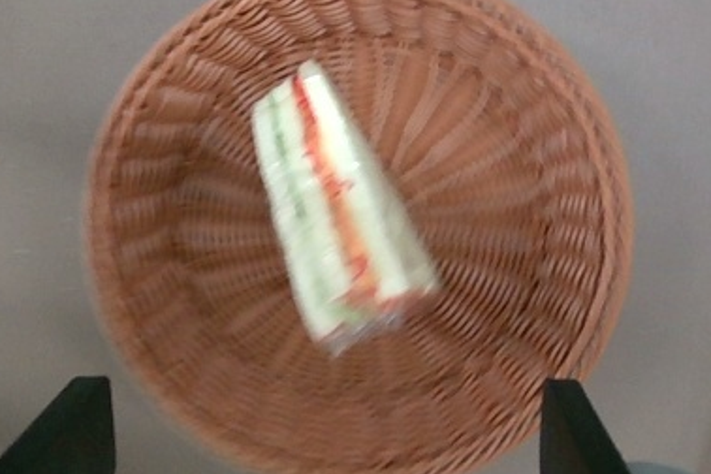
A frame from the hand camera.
(1) Is the sandwich seen at [335, 213] less than 40 centimeters from where the fingers end? Yes or no?
Solution: Yes
(2) What's the spacing between the jaw tips and the basket seen at [533, 128]?
Solution: About 27.8 centimeters
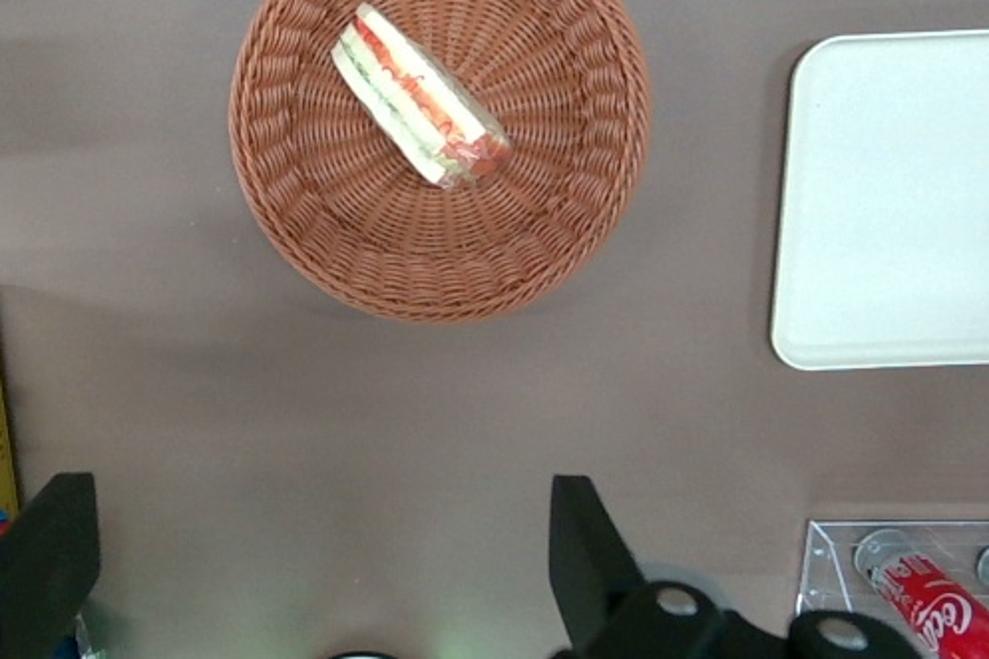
(3) Is the basket seen at [283, 150] less than 20 centimeters from where the fingers end? Yes or no?
Solution: No
(4) What's the spacing between the jaw tips and the sandwich seen at [418, 96]?
Solution: About 35.8 centimeters
